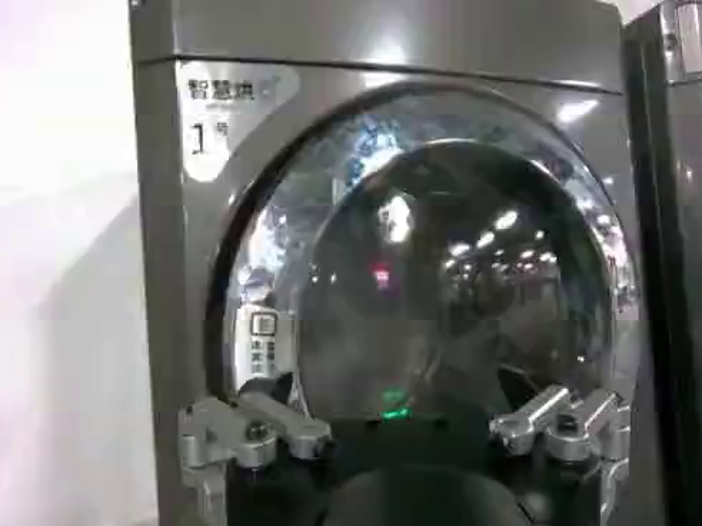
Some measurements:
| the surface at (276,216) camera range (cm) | 47.7 |
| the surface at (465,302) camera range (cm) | 58.7 |
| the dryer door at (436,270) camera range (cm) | 57.7 |
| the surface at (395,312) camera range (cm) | 56.1 |
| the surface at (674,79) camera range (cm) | 68.8 |
